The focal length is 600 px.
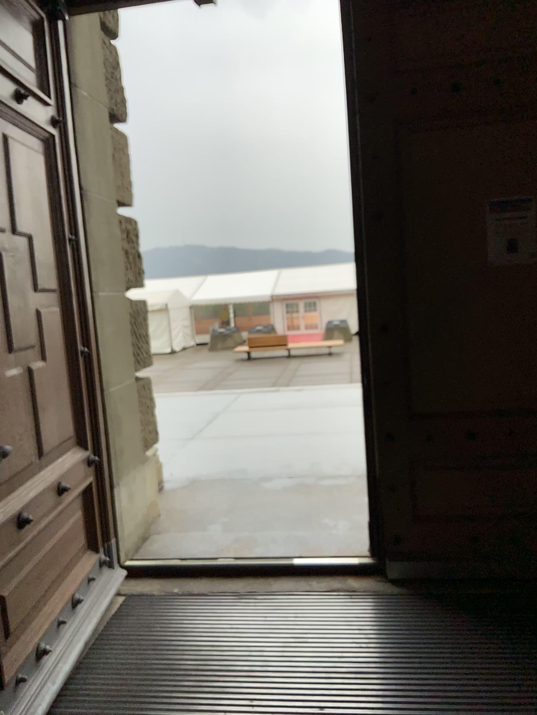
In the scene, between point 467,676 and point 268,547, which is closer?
point 467,676

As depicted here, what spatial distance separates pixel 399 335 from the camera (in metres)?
2.83

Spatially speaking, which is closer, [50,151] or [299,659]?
[299,659]

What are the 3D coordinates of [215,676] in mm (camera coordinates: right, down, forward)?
(-205, 1215, 2275)

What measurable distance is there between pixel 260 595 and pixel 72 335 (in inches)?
59.5

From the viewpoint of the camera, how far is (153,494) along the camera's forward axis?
13.2 feet

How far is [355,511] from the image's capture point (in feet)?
12.2

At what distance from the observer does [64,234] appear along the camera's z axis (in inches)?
106

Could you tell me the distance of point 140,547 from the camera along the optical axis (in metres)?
3.41

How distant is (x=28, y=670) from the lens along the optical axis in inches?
83.0

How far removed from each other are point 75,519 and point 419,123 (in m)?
2.34

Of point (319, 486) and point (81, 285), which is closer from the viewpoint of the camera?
point (81, 285)

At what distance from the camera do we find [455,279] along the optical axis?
2.76 metres

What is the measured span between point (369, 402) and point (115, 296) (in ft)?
4.90

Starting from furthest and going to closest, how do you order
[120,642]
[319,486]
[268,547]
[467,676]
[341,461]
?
[341,461] > [319,486] > [268,547] > [120,642] > [467,676]

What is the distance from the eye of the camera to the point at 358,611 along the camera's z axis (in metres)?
2.66

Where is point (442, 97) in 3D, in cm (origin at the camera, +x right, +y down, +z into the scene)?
(77, -115, 269)

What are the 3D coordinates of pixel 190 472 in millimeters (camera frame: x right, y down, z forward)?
(-640, 942, 4844)

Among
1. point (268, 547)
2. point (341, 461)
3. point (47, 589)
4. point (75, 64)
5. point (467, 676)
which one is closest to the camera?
point (467, 676)

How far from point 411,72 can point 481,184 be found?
1.94ft

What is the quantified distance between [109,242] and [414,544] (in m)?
2.21

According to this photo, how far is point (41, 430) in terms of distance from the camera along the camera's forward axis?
2.37 meters

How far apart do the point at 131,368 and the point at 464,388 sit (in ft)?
6.27
